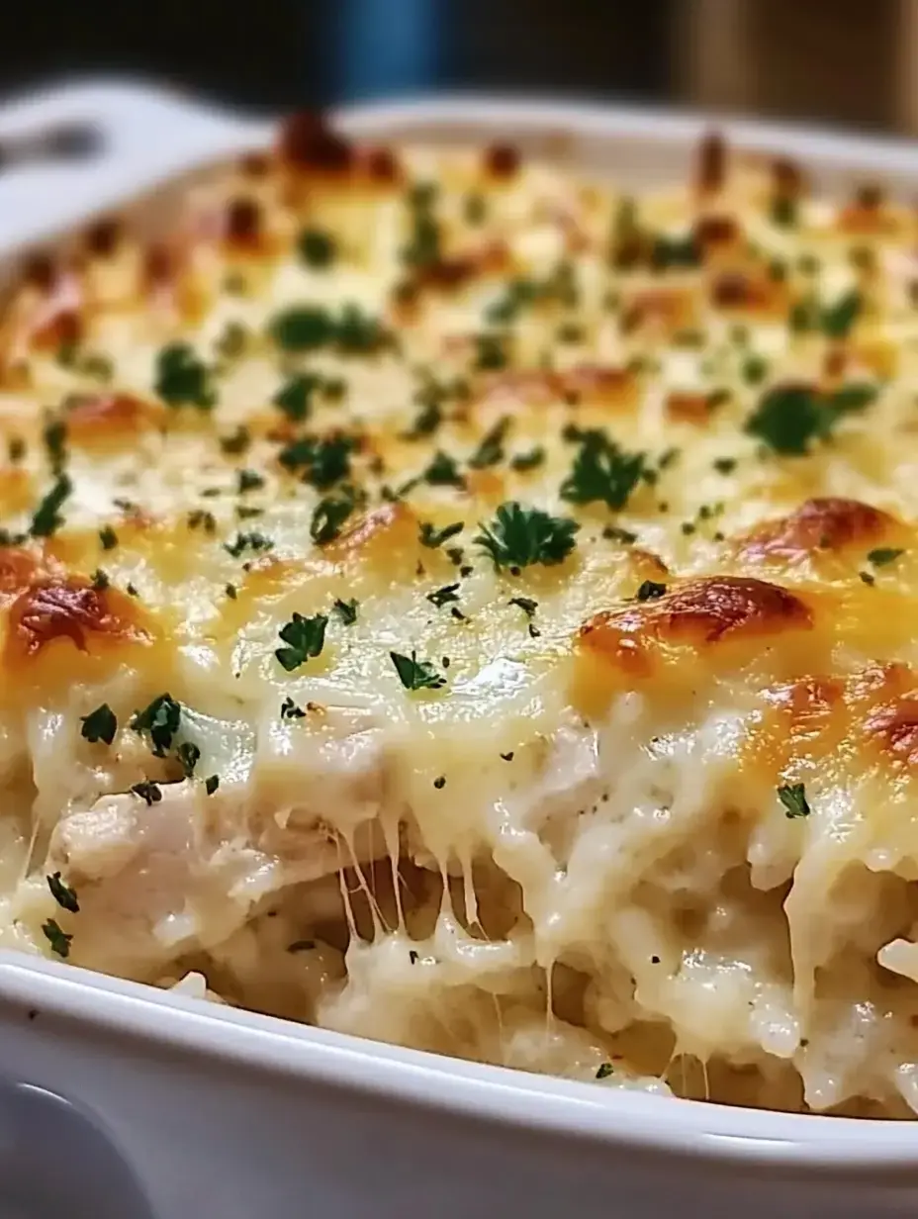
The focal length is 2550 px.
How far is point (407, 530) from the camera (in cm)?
35.0
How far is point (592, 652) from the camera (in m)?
0.326
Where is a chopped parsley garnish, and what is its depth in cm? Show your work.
Position in the image: (803, 415)
Endpoints: (746, 430), (876, 392)
Apparent size = sqrt((876 - 746)^2 + (430 - 392)^2) = 135 px
True size: about 2.1 cm
Distance from the camera = focal length * true size / apparent size = 2550 * 2.1 / 135 = 39.7 cm
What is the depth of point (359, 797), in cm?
32.2
